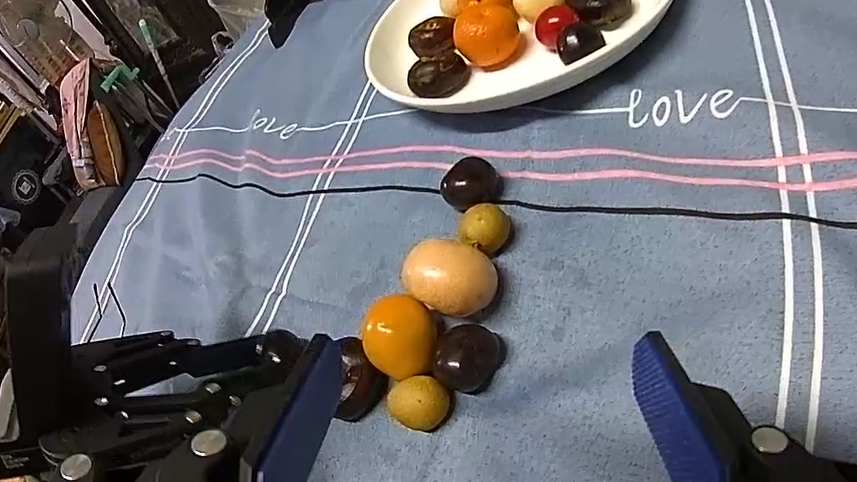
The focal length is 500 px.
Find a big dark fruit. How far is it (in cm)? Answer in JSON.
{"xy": [440, 75], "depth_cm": 33.3}
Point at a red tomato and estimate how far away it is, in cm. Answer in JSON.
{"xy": [558, 17], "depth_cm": 31.0}
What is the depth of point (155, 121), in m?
1.881
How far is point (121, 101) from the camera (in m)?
1.619
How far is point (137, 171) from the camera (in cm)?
169.8
